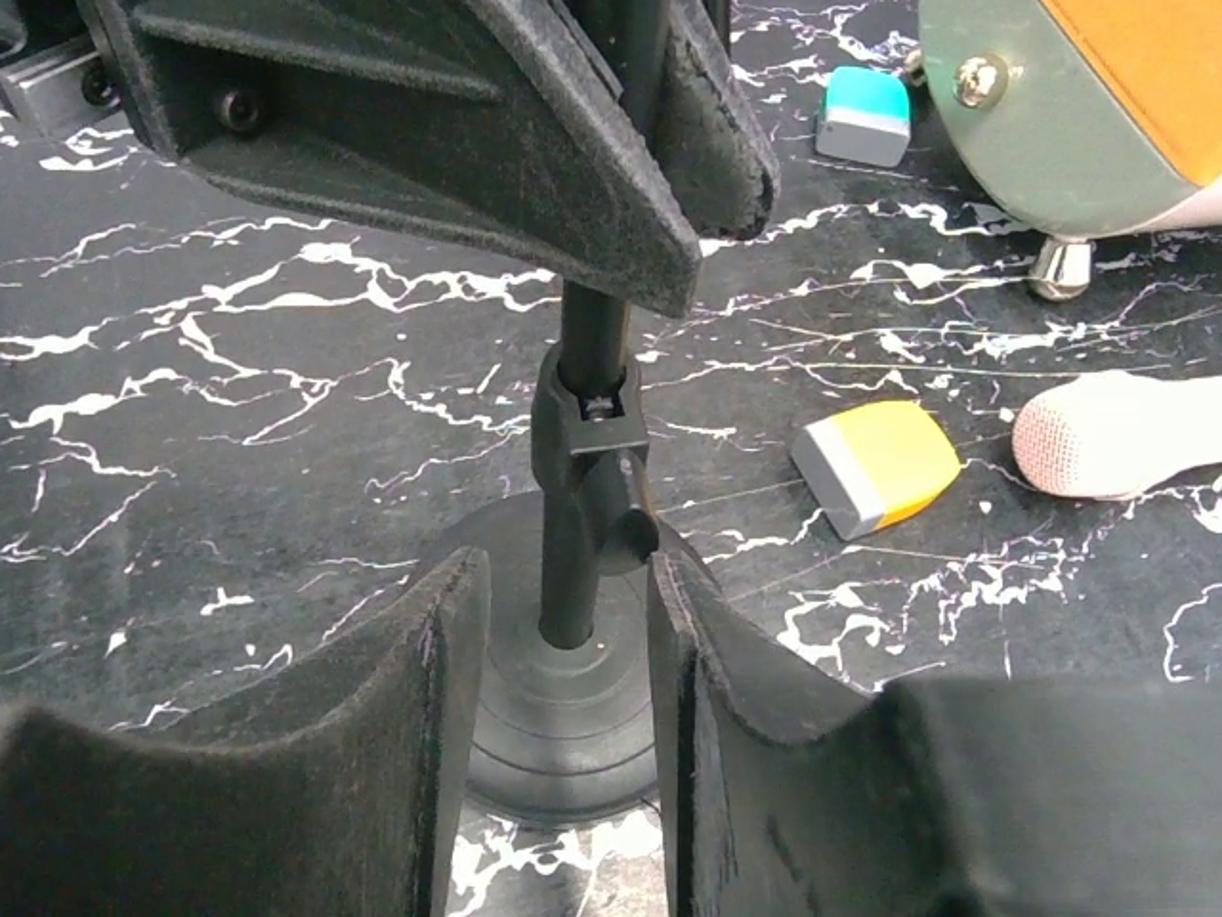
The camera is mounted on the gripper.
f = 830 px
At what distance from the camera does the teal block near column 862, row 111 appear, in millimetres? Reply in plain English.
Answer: Roughly 407mm.
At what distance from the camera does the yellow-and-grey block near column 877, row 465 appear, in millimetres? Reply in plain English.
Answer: Roughly 302mm.
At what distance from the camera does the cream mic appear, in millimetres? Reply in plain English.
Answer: Roughly 311mm.
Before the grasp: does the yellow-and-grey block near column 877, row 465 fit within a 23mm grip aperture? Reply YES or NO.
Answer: NO
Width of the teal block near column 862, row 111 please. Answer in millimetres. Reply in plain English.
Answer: Somewhere near 44mm.
